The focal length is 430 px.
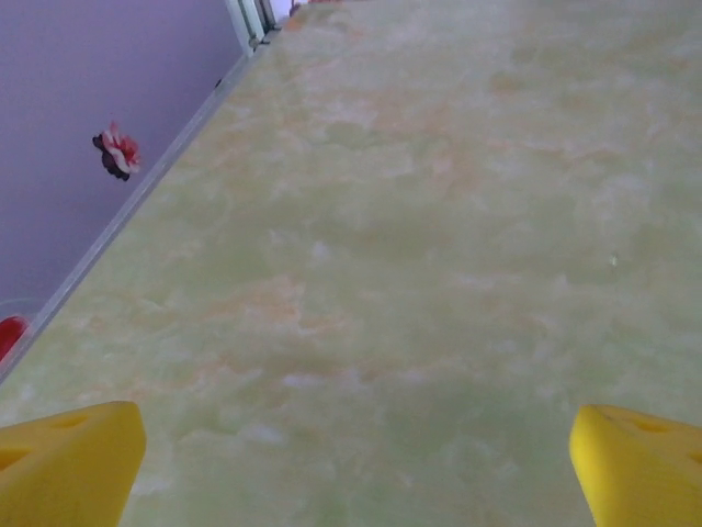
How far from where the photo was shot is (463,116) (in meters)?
0.28

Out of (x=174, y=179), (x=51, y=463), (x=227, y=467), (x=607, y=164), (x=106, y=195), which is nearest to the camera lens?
(x=51, y=463)

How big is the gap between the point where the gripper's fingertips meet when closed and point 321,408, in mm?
85

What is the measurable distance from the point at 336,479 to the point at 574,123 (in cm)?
23.4

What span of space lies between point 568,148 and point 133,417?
246 millimetres

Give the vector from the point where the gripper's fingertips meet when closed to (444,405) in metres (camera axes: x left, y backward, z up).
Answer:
(-0.035, -0.071, -0.025)

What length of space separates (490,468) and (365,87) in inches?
10.53

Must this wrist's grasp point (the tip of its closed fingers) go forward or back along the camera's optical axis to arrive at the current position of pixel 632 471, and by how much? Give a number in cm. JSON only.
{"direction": "back", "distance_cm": 2.1}

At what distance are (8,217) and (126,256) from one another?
9.1cm

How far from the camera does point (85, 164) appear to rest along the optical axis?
315 mm

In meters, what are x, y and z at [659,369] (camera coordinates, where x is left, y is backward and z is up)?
(-0.116, -0.160, -0.040)

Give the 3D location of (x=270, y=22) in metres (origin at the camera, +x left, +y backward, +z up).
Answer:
(0.087, -0.463, 0.260)

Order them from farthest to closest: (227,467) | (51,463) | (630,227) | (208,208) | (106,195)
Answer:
1. (106,195)
2. (208,208)
3. (630,227)
4. (227,467)
5. (51,463)

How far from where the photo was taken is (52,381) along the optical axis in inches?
8.07

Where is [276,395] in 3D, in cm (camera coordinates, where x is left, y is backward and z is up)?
(3.1, -18.1, -5.6)

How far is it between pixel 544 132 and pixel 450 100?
68 millimetres

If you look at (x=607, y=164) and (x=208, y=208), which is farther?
(x=208, y=208)

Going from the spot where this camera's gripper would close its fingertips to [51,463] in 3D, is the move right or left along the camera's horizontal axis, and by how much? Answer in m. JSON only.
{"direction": "left", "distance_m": 0.049}

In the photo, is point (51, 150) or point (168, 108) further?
point (168, 108)

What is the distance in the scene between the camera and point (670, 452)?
0.218 ft

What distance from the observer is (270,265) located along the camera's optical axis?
0.23 meters

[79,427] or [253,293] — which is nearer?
[79,427]

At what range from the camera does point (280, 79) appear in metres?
0.35

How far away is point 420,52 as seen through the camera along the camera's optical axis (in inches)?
13.31

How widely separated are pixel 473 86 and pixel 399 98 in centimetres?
5.1

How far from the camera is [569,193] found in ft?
0.72

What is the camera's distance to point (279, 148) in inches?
11.43
